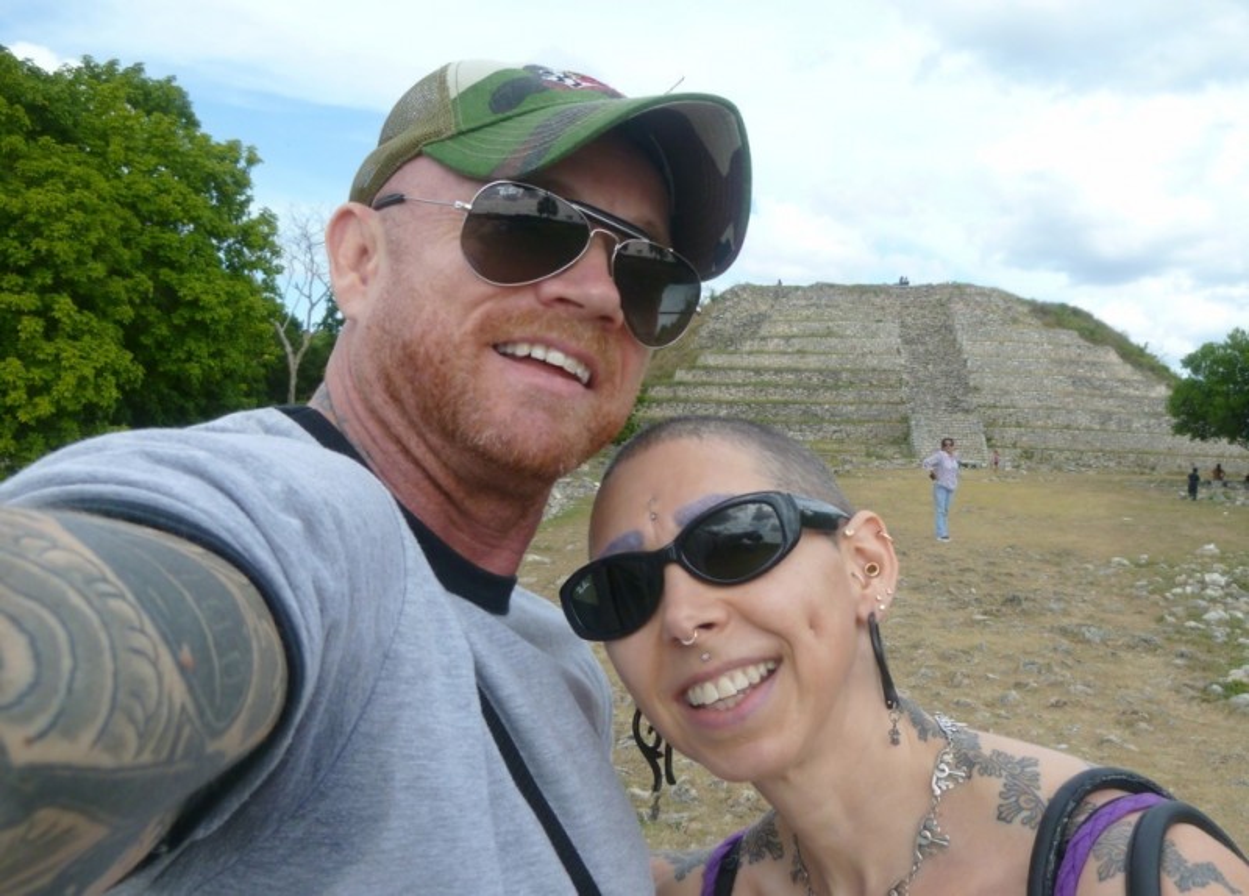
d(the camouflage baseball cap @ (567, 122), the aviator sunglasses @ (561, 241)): 6.8 centimetres
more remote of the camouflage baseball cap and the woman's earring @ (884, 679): the woman's earring
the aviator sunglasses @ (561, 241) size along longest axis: 19.0 centimetres
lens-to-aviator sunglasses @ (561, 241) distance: 72.7 centimetres
